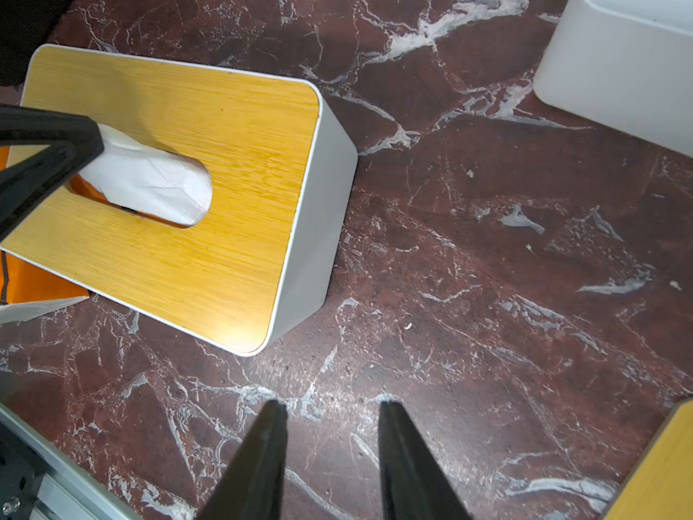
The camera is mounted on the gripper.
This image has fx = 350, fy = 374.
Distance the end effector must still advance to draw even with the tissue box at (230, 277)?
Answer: 8.3 cm in the pointing direction.
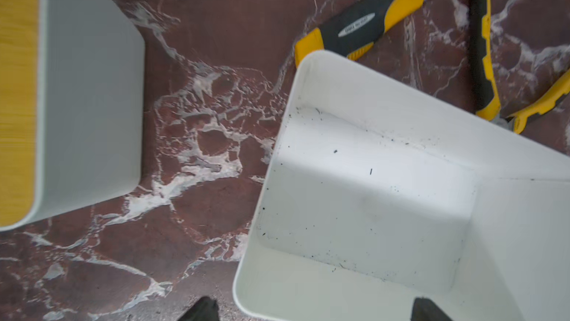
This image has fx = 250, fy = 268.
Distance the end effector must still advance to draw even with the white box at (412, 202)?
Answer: 14.0 cm in the pointing direction.
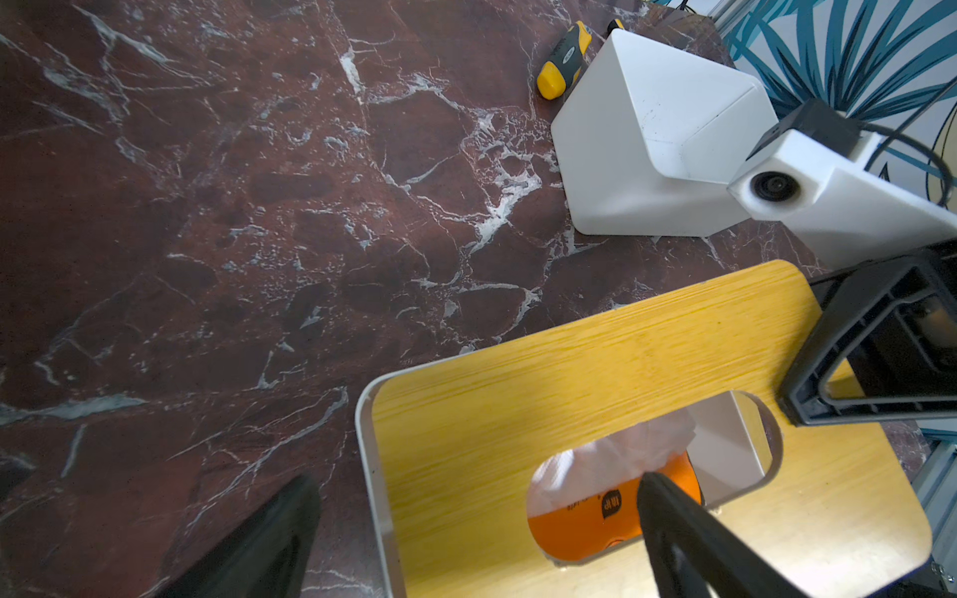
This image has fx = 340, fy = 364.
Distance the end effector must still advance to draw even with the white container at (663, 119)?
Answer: 35.7 cm in the pointing direction.
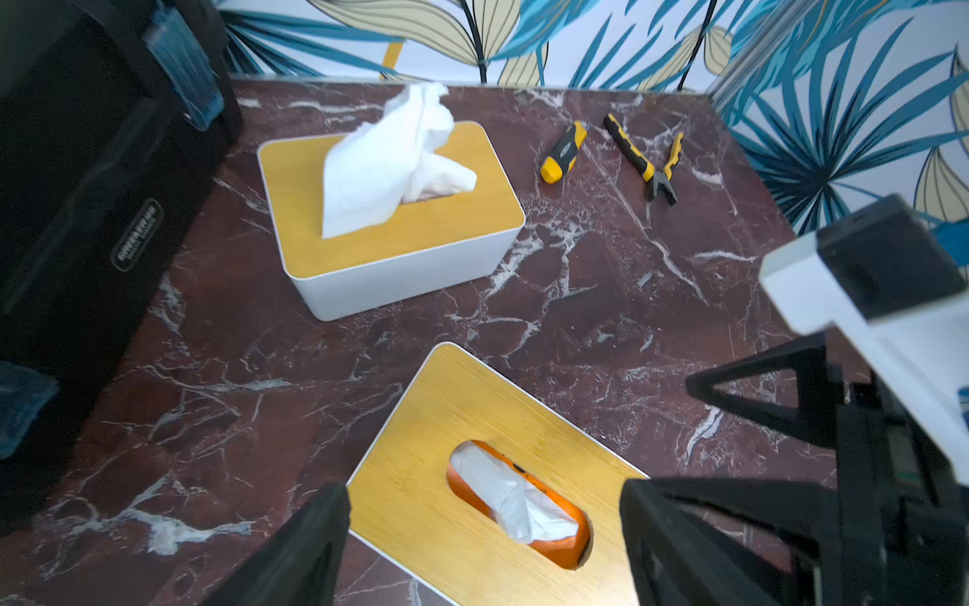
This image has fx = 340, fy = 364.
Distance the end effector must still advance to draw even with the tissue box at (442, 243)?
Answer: 22.1 cm in the pointing direction.
